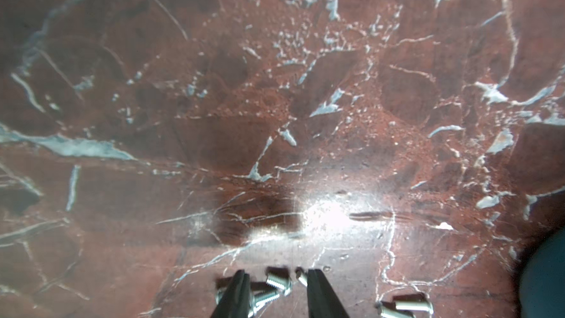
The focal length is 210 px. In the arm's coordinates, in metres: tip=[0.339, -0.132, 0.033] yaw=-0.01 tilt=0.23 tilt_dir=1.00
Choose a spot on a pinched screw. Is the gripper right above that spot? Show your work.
Pinched screw: at (277, 281)
Where the gripper would land: (274, 250)
Gap right in the picture ≈ 0.001 m
Gap up in the picture ≈ -0.020 m
Picture right, in the arm's axes = (cos(yaw), sin(yaw)) = (cos(-0.01), sin(-0.01)) = (1.000, -0.010)
Picture up, in the arm's axes = (-sin(yaw), cos(yaw)) = (0.010, 1.000)
Move = gap right * picture right + gap up * picture up = 0.001 * (1.000, -0.010) + (-0.020) * (0.010, 1.000) = (0.001, -0.020) m
Target = tip + move = (0.339, -0.132) + (0.001, -0.020) = (0.340, -0.152) m
Length of the move = sqrt(0.001^2 + (-0.020)^2) = 0.02002 m
Lined up (within 0.02 m)? 0.02002 >= 0.02, so no
